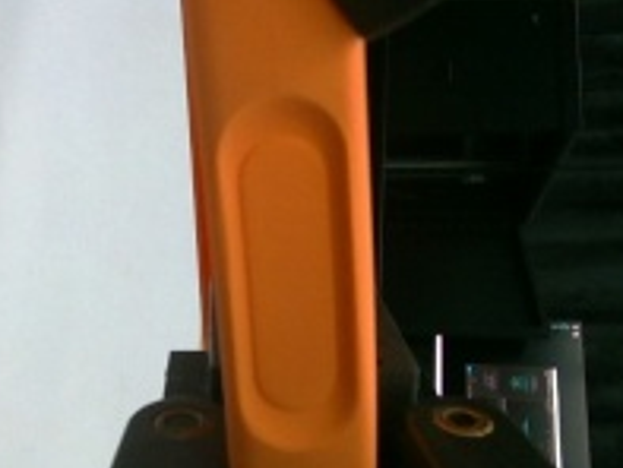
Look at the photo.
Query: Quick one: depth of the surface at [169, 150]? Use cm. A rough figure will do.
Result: Depth: 42 cm.
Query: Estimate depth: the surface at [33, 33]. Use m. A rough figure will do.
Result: 0.26 m or so.
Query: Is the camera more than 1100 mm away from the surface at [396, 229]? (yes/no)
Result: Yes.
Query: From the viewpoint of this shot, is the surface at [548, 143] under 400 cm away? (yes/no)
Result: Yes.
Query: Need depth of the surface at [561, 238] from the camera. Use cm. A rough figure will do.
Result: Close to 247 cm.
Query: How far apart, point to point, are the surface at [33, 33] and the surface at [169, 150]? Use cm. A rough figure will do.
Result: Looks like 16 cm.
